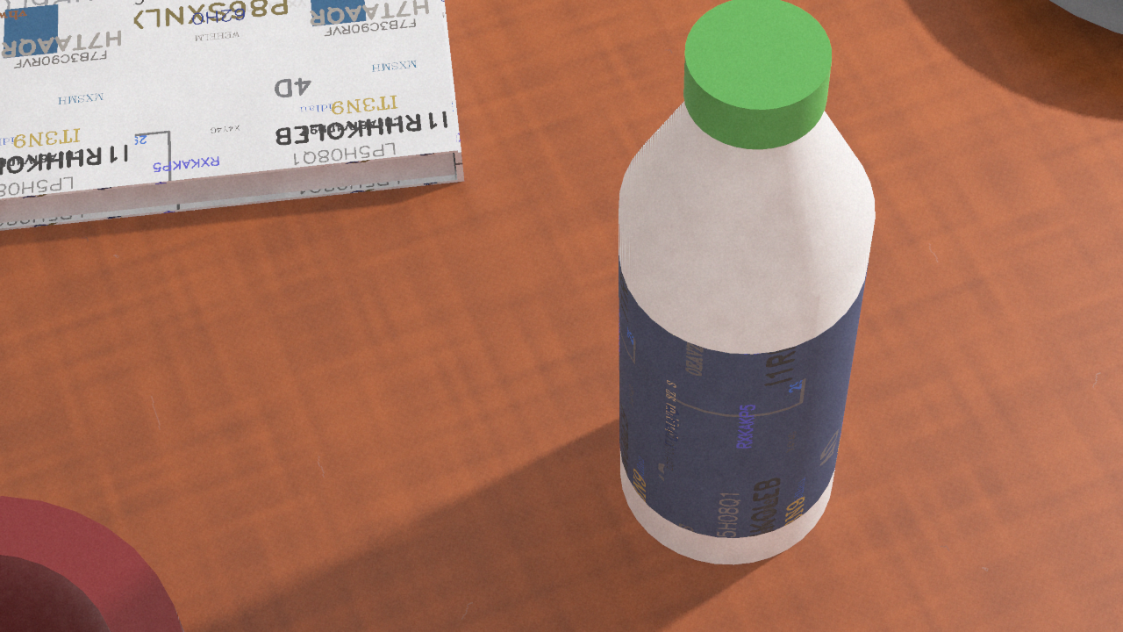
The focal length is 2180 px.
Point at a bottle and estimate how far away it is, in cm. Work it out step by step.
Position in the image: (740, 291)
Opposite edges: (618, 282), (864, 282)
Apparent size = 864 - 618 = 246 px
True size ≈ 5.6 cm
Depth = focal length * true size / apparent size = 2180 * 5.6 / 246 = 49.6 cm
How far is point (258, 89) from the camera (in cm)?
64.6
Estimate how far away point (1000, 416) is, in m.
0.595
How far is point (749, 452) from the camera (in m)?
0.523
